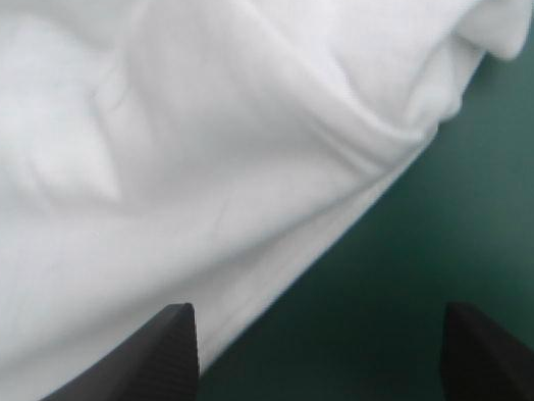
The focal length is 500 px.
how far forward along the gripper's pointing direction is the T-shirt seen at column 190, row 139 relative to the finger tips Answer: Estimated 2.8 centimeters.
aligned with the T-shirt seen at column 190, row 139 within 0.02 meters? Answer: no
